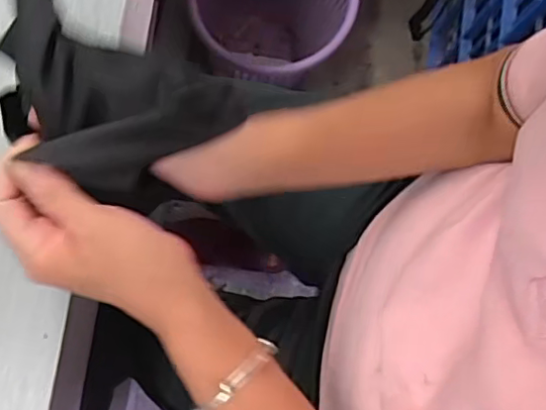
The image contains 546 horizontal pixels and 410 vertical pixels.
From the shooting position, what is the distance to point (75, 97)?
327 mm

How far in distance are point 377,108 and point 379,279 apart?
0.126 m

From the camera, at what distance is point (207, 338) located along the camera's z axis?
330 mm

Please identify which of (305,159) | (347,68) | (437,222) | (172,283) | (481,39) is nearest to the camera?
(172,283)

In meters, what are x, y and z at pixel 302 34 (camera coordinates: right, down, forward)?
(0.051, -0.344, 1.234)

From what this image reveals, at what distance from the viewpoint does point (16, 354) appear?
0.400 meters

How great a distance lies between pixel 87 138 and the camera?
0.320 metres

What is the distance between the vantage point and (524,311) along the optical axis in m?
0.319

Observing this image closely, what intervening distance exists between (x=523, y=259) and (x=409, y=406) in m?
0.112

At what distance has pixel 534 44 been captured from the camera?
0.415 meters

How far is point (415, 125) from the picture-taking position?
42.0 centimetres

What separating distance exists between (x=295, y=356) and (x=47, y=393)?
23.9 centimetres

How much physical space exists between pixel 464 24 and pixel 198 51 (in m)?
0.459

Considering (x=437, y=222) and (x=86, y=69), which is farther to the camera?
(x=437, y=222)

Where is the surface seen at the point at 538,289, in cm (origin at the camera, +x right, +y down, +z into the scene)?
(12.8, 4.2, 31.3)

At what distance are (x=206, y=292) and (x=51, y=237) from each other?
0.309 ft

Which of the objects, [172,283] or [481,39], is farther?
[481,39]

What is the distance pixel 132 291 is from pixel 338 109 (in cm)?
18.5

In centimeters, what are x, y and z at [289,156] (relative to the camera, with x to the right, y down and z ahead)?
(0.8, -3.0, 38.8)

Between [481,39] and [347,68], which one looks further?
[347,68]

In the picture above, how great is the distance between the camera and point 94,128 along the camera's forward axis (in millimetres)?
320

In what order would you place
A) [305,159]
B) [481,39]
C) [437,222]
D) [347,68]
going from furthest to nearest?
[347,68] → [481,39] → [437,222] → [305,159]

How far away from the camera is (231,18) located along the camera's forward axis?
1.188 metres
